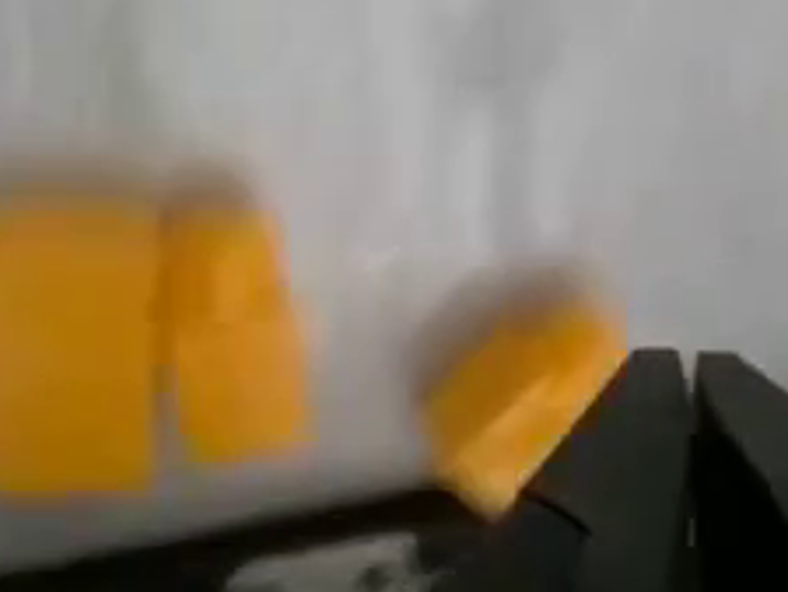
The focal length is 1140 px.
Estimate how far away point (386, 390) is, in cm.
32.5
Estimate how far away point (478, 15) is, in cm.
29.0
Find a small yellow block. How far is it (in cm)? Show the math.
Pixel: (513, 397)
Edge pixels: (441, 481), (587, 306)
Apparent span = √((587 - 441)² + (481 - 306)²) = 228 px
Actual span ≈ 6.4 cm
Distance = focal length × actual span / apparent span = 1140 × 6.4 / 228 = 32.0 cm
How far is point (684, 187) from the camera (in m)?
0.332
